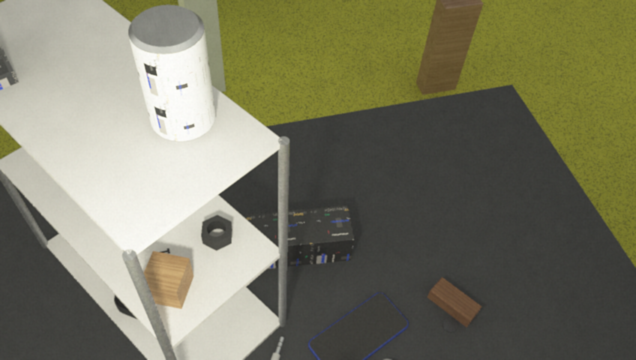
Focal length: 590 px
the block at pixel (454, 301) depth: 0.977 m
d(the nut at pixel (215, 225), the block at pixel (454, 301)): 0.433 m
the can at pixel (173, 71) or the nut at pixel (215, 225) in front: The can
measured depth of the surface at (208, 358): 0.919 m
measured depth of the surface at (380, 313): 0.978 m
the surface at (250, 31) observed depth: 2.384 m
